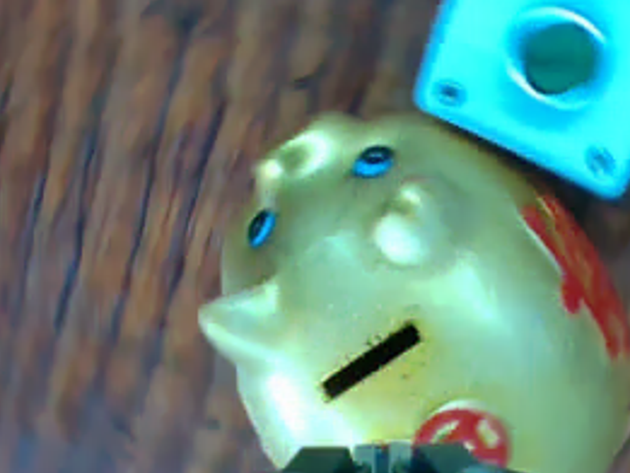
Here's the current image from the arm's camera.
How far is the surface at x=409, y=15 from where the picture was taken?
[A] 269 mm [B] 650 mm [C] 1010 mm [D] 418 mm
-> D
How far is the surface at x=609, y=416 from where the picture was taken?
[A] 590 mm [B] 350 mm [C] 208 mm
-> B
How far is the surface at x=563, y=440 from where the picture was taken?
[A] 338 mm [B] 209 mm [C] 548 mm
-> A
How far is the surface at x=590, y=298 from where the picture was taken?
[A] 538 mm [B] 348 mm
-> B
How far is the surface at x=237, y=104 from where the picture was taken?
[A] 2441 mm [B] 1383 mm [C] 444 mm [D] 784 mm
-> C
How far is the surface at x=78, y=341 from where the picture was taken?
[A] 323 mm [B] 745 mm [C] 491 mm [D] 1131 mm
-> C
